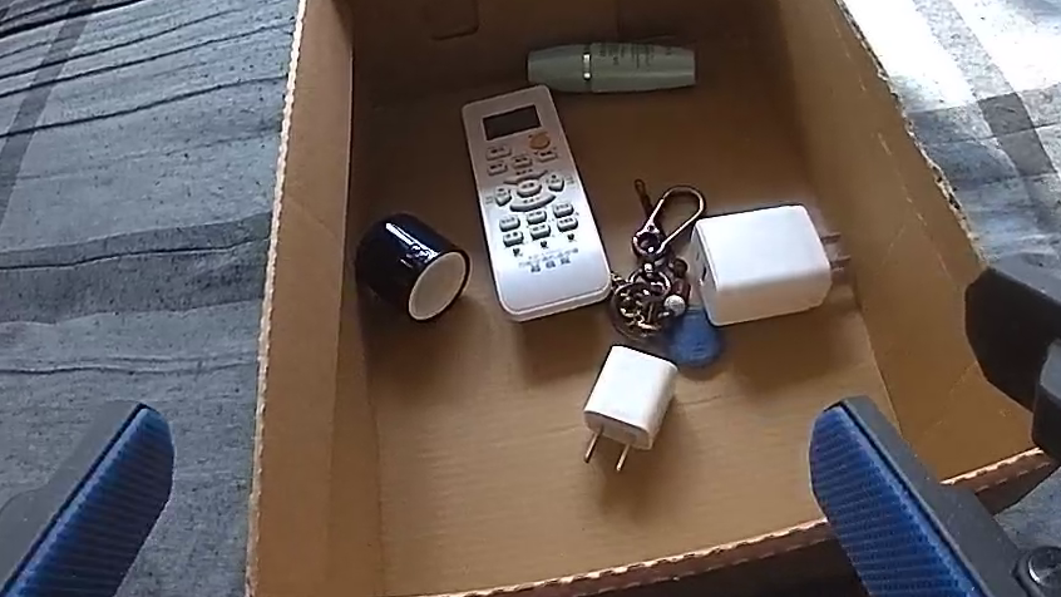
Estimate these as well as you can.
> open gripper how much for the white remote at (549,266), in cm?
4.6 cm
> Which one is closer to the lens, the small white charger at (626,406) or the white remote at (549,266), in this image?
the small white charger
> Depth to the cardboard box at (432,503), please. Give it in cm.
28.9 cm
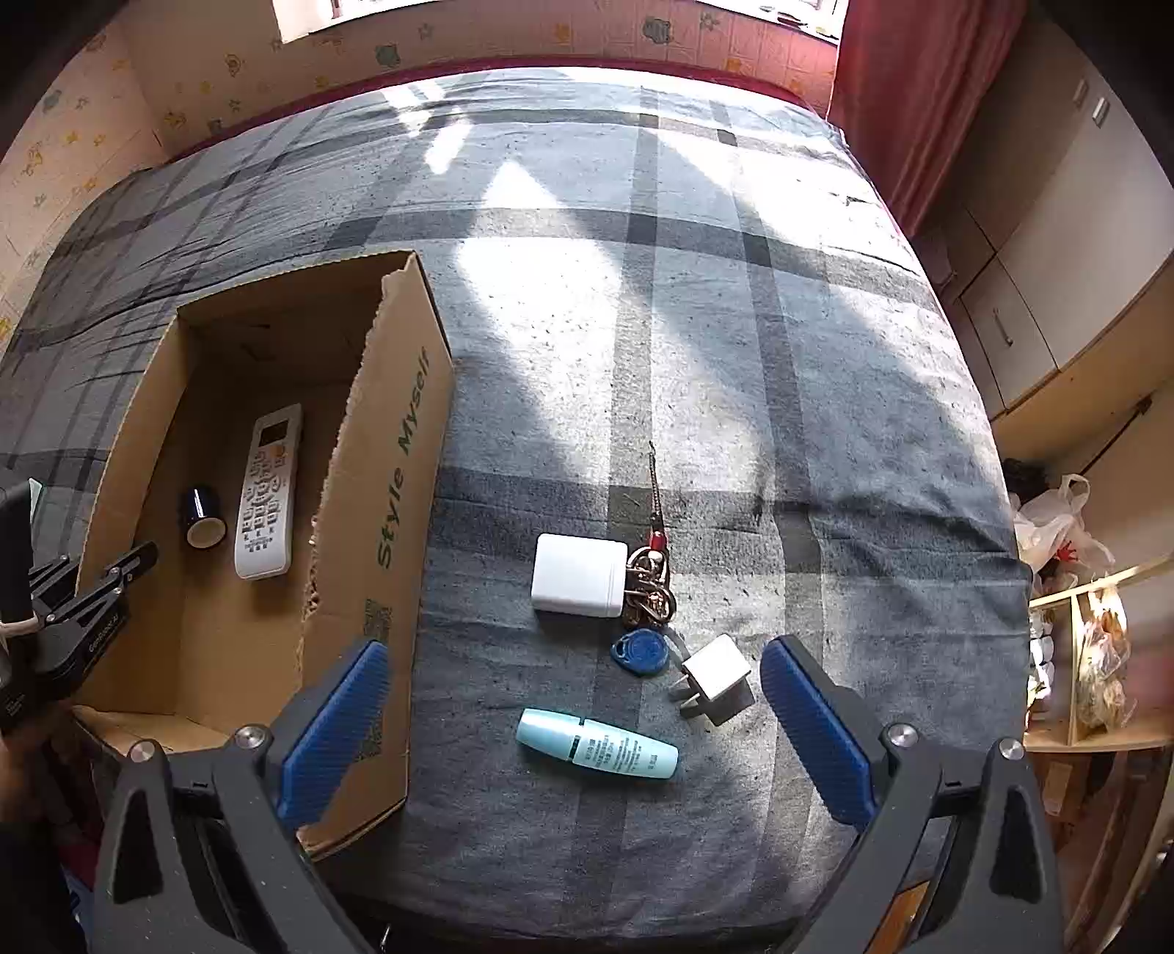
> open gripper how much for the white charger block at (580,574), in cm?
5.0 cm
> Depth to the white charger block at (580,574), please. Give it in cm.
24.4 cm
